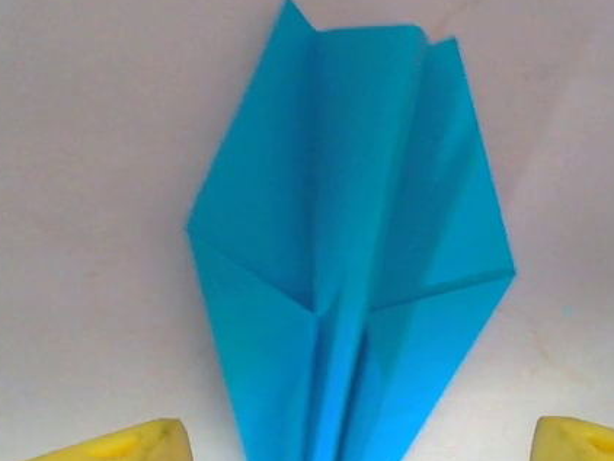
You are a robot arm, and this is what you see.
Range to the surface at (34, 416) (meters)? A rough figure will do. It's roughly 0.19 m from the lens.
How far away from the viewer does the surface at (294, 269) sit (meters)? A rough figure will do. 0.20 m, roughly.
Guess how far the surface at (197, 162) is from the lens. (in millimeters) The camera is 209 mm from the surface at (197, 162).
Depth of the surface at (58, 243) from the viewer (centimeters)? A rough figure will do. I'd say 20 cm.
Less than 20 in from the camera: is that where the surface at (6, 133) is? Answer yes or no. yes
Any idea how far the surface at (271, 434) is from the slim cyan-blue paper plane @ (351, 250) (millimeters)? approx 68 mm
